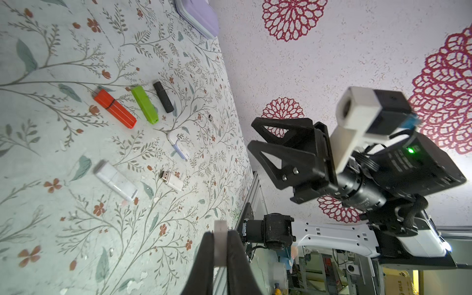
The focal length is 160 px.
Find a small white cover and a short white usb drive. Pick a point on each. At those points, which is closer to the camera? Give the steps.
Small white cover: at (221, 251), depth: about 8.3 cm
Short white usb drive: at (172, 180), depth: about 27.9 cm
Depths: 8.3 < 27.9
Closer to the camera: small white cover
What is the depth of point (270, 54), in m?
0.653
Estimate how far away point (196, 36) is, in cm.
45.6
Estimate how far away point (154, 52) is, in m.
0.300
